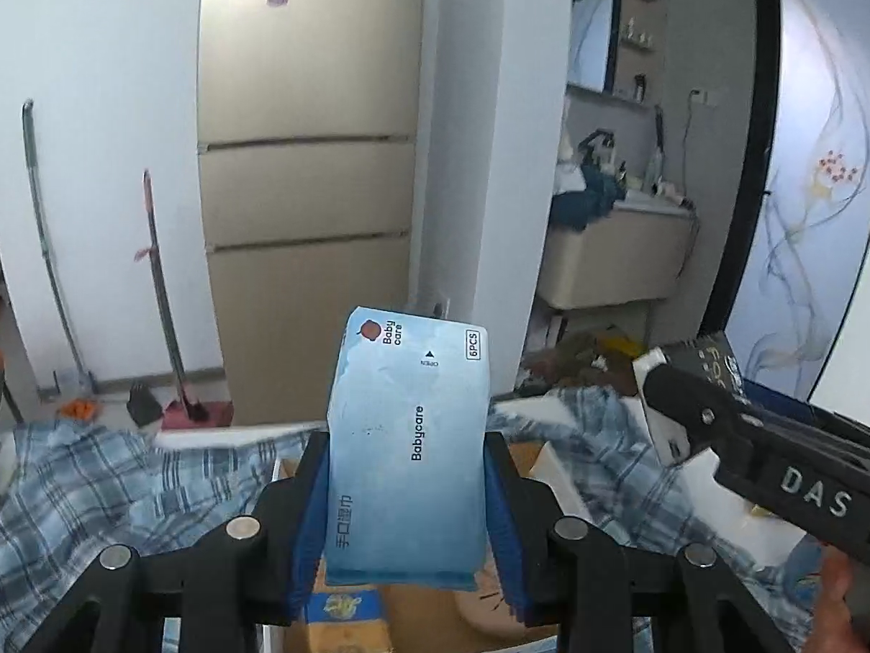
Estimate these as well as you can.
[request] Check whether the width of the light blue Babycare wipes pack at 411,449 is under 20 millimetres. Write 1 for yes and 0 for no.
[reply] 0
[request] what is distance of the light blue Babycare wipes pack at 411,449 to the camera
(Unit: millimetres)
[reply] I'd say 113 millimetres.
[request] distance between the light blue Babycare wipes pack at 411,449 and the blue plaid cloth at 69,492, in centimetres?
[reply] Around 36.4 centimetres, point to point.
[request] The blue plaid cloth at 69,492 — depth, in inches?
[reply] Its depth is about 11.3 inches.
